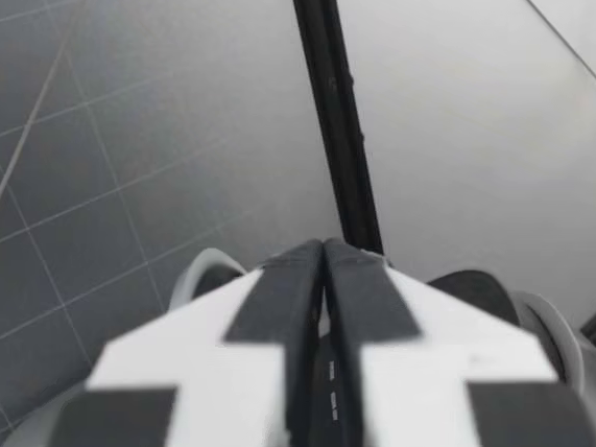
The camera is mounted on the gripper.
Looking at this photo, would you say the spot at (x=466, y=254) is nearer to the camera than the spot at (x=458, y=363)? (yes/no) No
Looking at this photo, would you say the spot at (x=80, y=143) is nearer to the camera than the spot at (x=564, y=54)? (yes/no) Yes
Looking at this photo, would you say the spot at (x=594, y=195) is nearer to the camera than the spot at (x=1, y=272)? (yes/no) No
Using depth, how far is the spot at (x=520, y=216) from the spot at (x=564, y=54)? 14.6 centimeters
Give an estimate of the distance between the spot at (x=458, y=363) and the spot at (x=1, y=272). 32.8 centimeters
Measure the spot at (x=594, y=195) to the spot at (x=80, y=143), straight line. 50.6 centimeters
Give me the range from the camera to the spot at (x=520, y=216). 58.5 centimeters
